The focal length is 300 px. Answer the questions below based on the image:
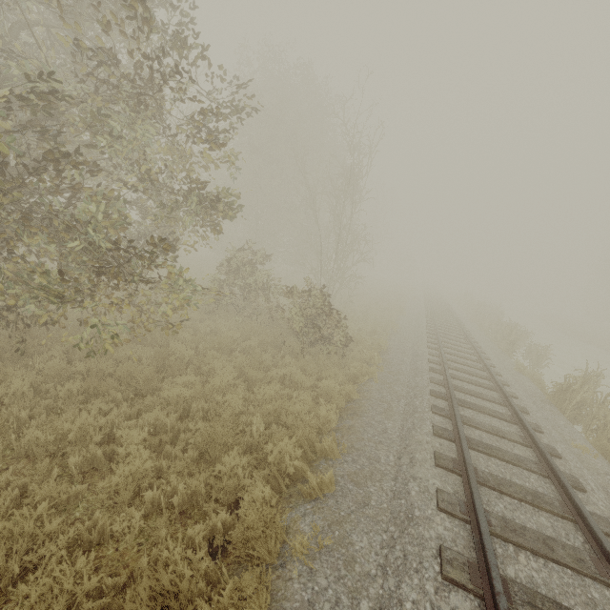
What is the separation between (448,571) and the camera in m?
3.27

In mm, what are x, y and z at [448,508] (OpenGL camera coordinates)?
(1949, -2765, -4145)

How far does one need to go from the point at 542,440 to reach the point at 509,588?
4.64 metres

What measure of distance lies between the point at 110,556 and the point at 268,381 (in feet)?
15.4

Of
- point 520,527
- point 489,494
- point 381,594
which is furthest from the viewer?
point 489,494

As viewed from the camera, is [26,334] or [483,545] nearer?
[483,545]

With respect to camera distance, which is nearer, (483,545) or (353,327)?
(483,545)

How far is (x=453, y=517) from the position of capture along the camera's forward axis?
409 cm

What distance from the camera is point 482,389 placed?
29.9 feet

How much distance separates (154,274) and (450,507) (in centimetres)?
1758

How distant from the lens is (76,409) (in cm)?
490

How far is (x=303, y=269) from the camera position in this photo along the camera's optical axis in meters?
26.9

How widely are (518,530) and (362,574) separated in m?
2.32

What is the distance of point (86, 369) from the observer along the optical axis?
6395mm

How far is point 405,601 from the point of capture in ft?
9.80

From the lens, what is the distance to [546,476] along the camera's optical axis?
5.38 meters

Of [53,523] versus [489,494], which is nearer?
[53,523]

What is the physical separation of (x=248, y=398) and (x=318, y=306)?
12.2ft

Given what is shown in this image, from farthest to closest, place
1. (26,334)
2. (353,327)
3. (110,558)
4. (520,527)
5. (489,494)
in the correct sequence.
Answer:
(353,327), (26,334), (489,494), (520,527), (110,558)

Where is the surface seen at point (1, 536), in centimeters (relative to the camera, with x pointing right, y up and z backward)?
(-290, -221, -291)

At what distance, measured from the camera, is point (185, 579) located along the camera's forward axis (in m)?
3.02

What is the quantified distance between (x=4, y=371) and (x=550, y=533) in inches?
365

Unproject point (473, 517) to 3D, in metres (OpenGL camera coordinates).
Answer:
(2.24, -2.82, -4.05)
